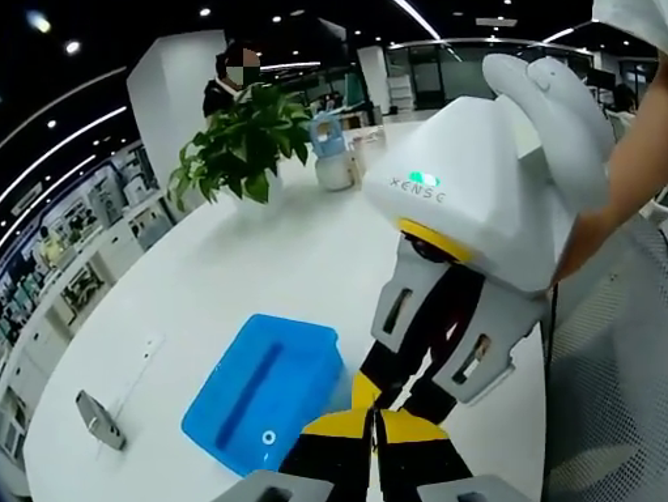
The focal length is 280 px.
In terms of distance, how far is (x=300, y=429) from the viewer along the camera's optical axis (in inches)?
8.13

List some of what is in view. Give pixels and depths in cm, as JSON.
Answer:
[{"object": "container", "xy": [266, 391], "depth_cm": 28.1}, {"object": "potted plant", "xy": [247, 139], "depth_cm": 55.2}]

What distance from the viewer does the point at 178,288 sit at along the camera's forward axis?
55.5cm

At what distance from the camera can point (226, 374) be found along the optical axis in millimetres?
271

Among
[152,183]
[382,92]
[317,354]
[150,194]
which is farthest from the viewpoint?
[382,92]

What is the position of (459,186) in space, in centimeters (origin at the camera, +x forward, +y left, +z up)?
(6.3, -3.1, 1.7)

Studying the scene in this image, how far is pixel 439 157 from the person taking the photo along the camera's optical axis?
0.068 m

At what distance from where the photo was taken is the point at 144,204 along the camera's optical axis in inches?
90.98

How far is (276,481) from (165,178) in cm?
354.8

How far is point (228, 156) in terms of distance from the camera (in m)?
0.565

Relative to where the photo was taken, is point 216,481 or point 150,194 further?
point 150,194

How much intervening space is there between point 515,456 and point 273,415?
243 mm

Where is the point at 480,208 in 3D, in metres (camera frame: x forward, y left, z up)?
(0.058, -0.034, 0.011)

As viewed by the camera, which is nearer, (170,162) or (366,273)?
(366,273)

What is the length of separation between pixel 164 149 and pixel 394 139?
2765 millimetres

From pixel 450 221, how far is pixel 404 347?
93mm

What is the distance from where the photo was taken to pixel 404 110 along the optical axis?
5485mm

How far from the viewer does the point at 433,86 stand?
4.922m
